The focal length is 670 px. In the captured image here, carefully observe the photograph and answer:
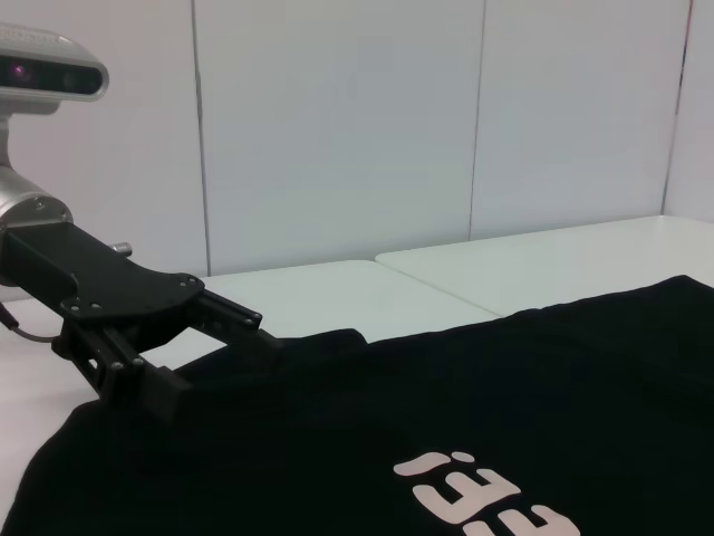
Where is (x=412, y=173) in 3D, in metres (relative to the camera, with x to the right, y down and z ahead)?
(0.065, -0.130, 0.915)

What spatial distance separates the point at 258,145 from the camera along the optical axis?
80.3 cm

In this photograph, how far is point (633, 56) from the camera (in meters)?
1.037

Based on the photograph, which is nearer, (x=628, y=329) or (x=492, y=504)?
(x=492, y=504)

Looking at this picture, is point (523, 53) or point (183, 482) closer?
point (183, 482)

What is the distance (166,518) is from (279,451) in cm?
7.8

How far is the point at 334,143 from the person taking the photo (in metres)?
0.848

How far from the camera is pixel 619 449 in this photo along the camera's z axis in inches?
16.62

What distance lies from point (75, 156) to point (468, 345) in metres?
0.453

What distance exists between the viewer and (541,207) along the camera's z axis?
3.428ft

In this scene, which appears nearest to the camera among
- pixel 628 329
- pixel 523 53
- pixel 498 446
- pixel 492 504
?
pixel 492 504

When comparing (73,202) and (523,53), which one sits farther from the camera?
(523,53)

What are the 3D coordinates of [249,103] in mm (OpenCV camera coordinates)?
(-133, -192, 783)

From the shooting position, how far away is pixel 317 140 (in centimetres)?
83.6

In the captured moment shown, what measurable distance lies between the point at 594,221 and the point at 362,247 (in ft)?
1.412

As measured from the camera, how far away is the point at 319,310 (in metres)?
0.680

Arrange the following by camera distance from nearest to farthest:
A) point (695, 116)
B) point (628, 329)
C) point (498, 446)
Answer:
point (498, 446), point (628, 329), point (695, 116)

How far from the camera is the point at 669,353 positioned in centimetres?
57.5

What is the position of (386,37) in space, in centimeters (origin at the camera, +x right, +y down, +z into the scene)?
(2.7, -28.7, 83.9)

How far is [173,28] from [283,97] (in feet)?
0.467

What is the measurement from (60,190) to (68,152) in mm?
41

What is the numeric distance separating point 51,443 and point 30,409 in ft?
0.226

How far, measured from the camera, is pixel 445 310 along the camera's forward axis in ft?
2.243
